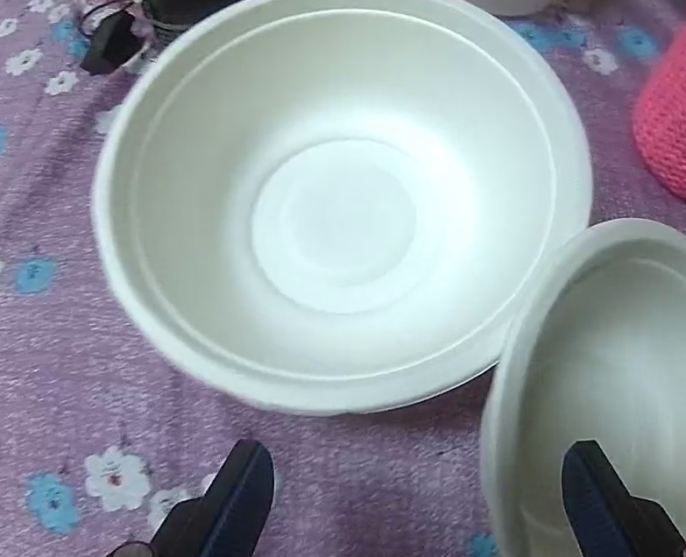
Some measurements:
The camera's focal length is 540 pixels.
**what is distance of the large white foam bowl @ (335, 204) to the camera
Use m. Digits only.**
0.200

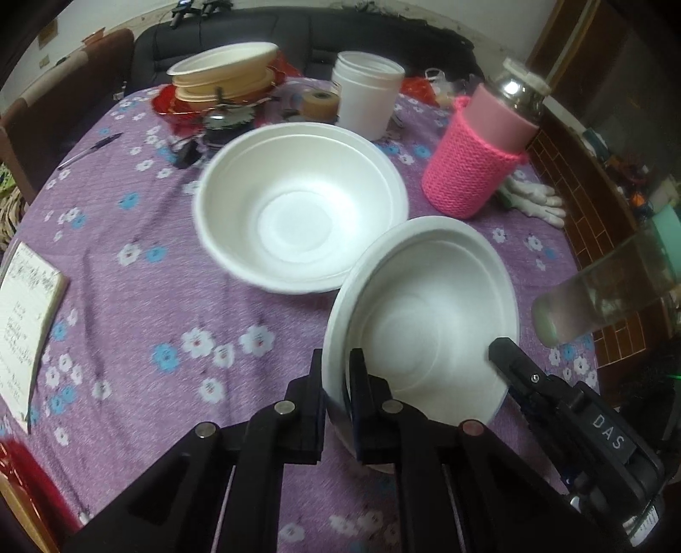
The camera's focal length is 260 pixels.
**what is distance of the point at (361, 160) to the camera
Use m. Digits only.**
0.194

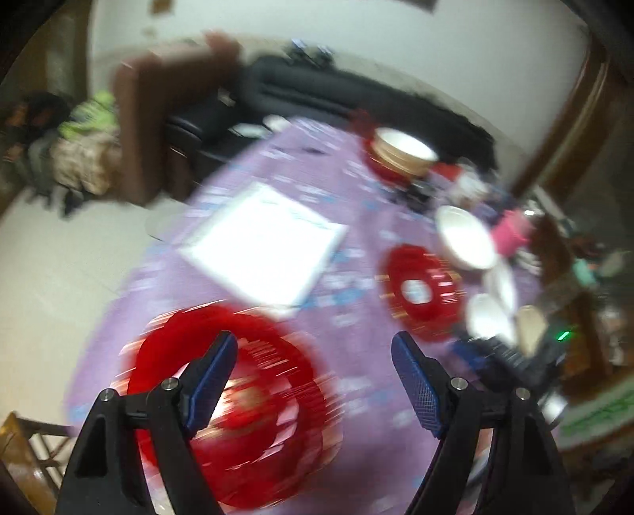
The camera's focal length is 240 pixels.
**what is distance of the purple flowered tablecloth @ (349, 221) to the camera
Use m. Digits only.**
0.413

